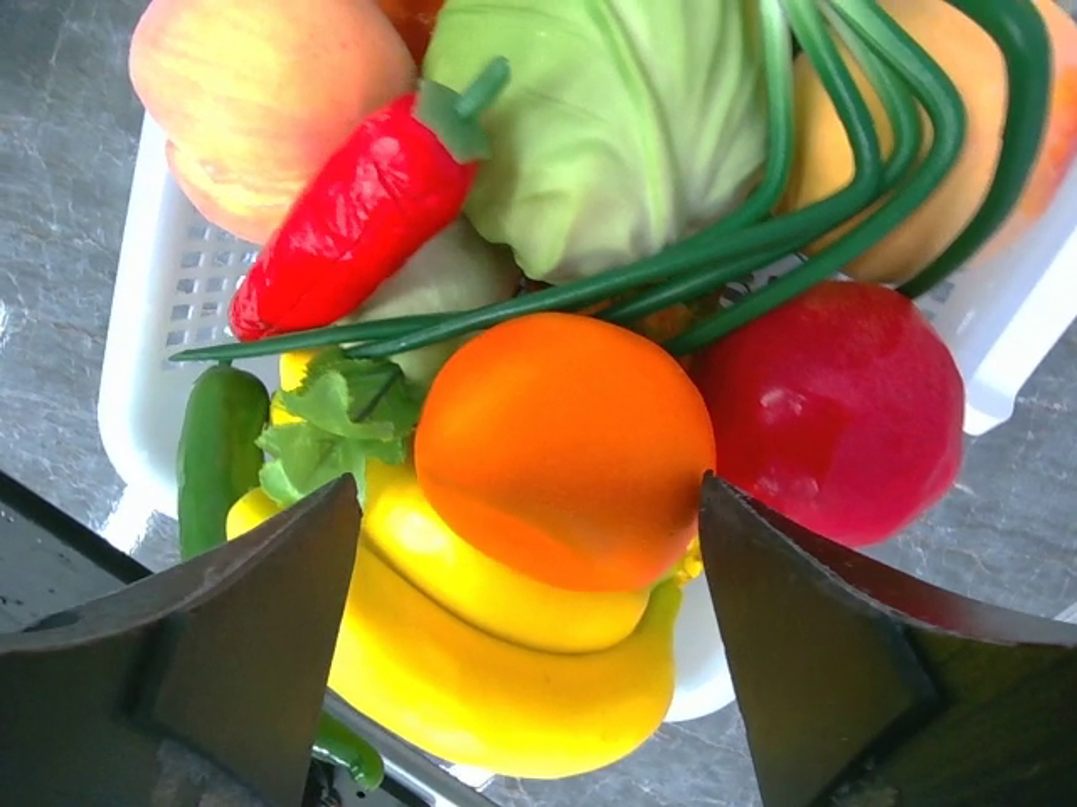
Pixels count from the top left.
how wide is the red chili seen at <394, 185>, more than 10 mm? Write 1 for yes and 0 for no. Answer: 1
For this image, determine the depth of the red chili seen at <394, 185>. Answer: Roughly 15 cm.
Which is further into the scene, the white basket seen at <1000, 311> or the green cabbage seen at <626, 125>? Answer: The white basket.
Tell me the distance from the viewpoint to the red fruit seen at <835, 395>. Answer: Roughly 15 cm.
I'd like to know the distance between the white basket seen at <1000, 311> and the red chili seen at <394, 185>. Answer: Roughly 18 cm.
